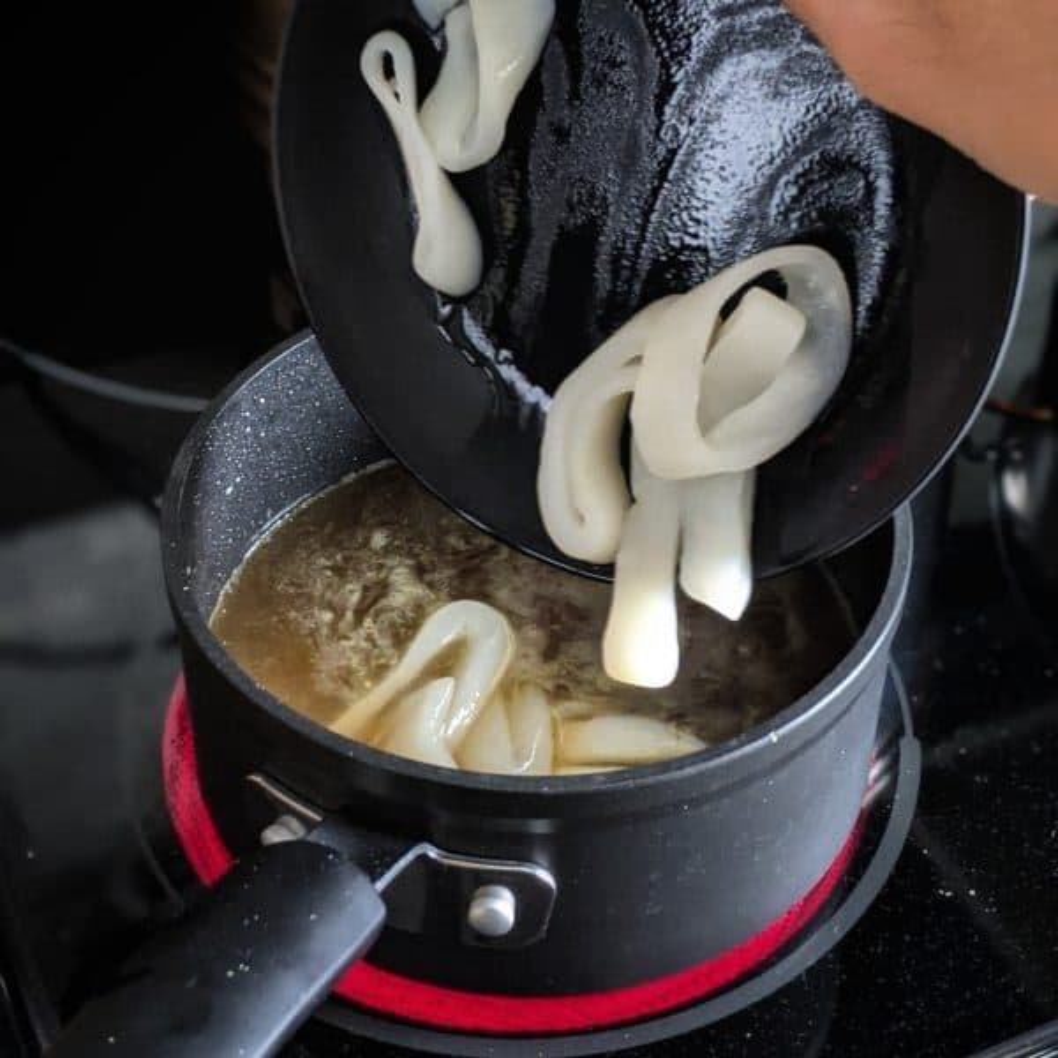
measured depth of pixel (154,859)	575 millimeters
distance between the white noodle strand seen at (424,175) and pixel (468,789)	147 millimeters
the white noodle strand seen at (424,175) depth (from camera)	551 millimeters
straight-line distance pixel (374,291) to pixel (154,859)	138 millimeters
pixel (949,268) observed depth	525 millimeters
